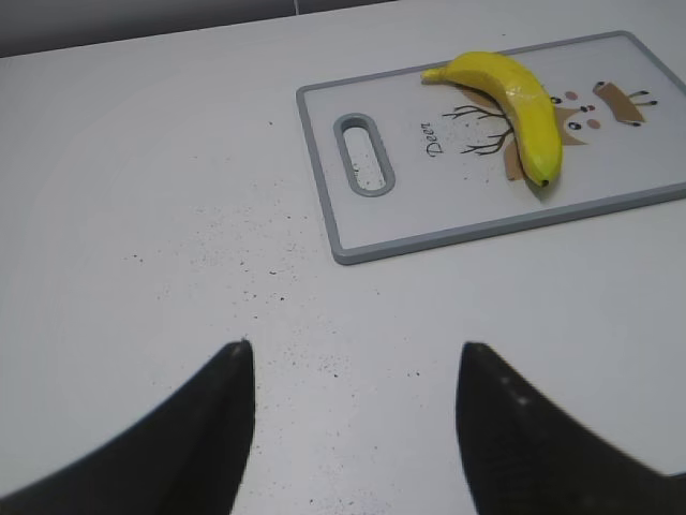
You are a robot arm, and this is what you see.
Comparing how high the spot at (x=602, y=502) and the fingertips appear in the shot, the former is lower.
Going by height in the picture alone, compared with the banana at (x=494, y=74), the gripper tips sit lower.
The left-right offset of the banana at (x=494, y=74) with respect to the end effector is 13.2 cm right.
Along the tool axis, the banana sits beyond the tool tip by 39.9 cm.
